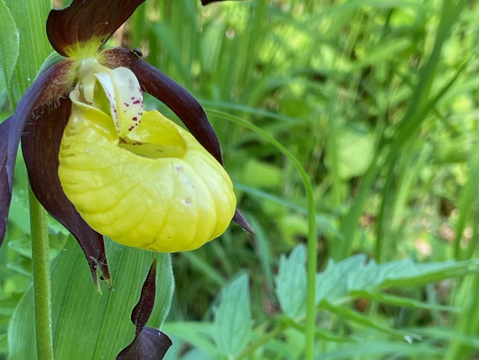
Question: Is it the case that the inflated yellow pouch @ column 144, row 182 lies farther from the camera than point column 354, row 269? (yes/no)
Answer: No.

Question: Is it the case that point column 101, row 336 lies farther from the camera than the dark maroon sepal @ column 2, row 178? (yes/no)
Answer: Yes.

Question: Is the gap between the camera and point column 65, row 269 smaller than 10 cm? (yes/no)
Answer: No.

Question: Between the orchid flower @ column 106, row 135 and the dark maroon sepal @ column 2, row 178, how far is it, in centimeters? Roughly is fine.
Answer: 3 cm.

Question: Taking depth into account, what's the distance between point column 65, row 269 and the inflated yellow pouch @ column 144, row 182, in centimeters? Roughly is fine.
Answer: 4 cm.

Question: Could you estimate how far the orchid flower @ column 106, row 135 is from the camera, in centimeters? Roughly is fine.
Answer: 17 cm.

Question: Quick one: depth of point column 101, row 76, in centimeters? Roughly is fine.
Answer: 17 cm.

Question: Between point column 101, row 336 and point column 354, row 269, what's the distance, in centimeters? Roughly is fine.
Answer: 8 cm.

